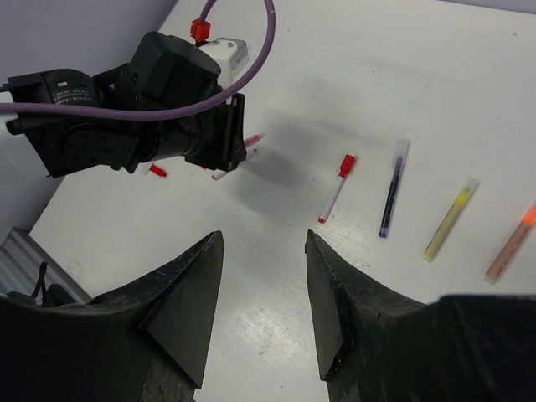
Looking down the gripper's axis, how far ahead of the tips is the orange pen at 520,234? (in centimeters) -> 13.1 centimetres
Looking down the gripper's axis, how far ahead of the tips is the short tubular red pen cap at 348,161? (in centimeters) -> 26.2 centimetres
Looking down the gripper's axis, how far ahead of the tips is the dark blue pen at 403,144? (in centimeters) -> 27.4 centimetres
How far sideways must you move the gripper to be aligned with the dark blue pen at 403,144? (in centimeters) -> Right: 18.4 centimetres
Whether the short tubular red pen cap at 348,161 is to the gripper's right. -> Yes
Looking at the gripper, is the orange pen at 520,234 off to its left or its right? -> Right
